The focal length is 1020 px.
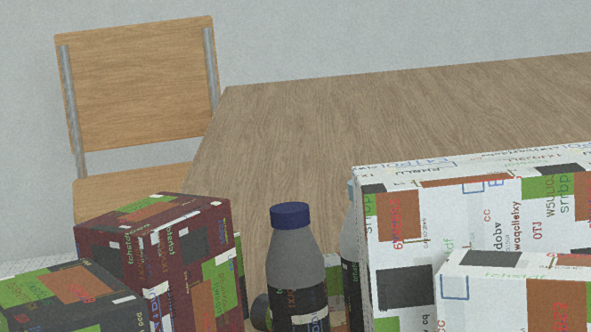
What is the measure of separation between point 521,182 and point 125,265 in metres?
0.263

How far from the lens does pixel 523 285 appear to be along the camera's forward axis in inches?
19.26

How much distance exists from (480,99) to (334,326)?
1006 mm

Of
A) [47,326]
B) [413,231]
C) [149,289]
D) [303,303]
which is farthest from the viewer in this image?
[303,303]

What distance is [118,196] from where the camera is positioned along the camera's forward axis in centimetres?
250.8

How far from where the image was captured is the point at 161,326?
2.175 feet

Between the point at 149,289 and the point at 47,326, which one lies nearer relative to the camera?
the point at 47,326

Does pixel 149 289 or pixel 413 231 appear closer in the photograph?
pixel 413 231

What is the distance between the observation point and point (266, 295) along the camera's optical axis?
2.925ft

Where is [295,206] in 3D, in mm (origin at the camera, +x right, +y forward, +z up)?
(0, 764, -31)

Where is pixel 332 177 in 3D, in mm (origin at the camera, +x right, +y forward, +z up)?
(50, 1392, -16)

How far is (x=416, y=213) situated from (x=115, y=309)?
6.54 inches

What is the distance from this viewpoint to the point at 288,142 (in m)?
1.627

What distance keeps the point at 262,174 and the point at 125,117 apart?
1.353 metres

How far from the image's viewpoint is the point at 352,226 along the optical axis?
31.35 inches

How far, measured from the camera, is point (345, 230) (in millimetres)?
801

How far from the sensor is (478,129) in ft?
5.220
